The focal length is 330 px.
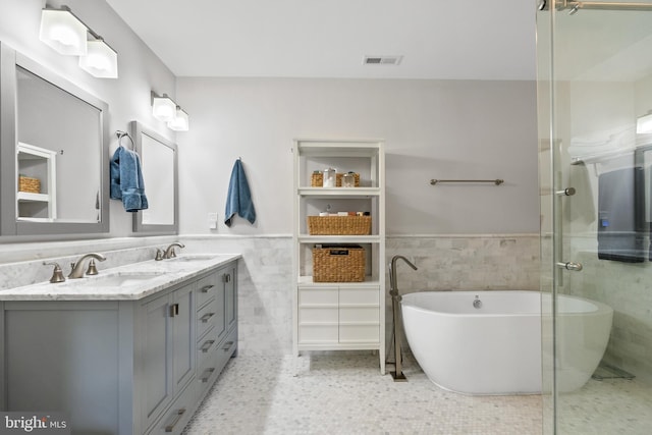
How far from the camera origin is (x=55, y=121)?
161cm

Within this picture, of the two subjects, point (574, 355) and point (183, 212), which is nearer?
point (574, 355)

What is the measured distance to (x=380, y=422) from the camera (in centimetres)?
194

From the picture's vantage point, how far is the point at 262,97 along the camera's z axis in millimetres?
2973

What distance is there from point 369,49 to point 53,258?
7.76ft

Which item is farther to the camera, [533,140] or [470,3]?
[533,140]

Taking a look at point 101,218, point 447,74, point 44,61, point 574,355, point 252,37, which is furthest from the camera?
point 447,74

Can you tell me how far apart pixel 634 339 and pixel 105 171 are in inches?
101

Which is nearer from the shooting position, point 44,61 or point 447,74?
point 44,61

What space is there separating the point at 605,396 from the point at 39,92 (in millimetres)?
2568

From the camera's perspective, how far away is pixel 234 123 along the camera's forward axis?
2965 mm

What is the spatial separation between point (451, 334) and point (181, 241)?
2277mm

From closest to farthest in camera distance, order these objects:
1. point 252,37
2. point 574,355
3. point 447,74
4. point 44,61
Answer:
point 574,355 → point 44,61 → point 252,37 → point 447,74

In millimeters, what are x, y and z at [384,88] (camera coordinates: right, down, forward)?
(527, -1164, 3000)

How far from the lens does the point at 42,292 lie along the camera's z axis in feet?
4.13

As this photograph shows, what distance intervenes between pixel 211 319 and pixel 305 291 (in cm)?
70

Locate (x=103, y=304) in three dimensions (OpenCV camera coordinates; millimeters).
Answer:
(-843, 328, 1263)

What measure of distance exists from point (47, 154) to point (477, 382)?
2775 mm

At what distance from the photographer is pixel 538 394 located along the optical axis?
7.38ft

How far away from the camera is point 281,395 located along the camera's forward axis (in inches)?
88.0

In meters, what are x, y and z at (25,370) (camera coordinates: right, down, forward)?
(-1.13, 0.57, 1.25)

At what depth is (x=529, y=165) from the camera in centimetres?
304

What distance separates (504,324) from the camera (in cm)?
217
